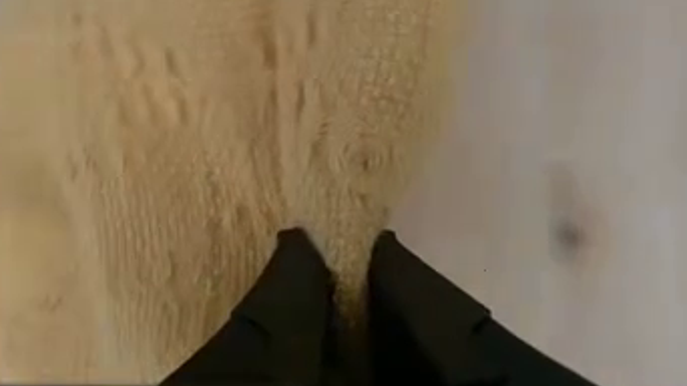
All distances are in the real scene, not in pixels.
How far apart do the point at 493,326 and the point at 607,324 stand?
19.8 cm

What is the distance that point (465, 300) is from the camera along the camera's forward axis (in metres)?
0.082

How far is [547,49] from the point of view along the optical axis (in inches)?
9.81

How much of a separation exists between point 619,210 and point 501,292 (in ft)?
0.172

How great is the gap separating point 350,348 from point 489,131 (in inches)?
6.74

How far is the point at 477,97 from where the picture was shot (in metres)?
0.250

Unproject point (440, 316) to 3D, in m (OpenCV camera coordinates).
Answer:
(0.011, 0.014, 0.077)

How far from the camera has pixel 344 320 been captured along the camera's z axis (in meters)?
0.092

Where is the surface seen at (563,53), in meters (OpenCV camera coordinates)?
(0.080, -0.052, 0.249)

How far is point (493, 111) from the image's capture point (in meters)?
0.251

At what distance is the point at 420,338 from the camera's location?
0.233ft

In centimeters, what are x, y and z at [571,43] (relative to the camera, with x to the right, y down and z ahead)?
(8.3, -5.6, 24.9)

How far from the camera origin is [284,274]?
0.089 meters

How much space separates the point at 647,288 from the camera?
0.253m

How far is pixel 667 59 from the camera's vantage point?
249 millimetres

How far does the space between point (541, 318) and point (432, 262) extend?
4.4 centimetres
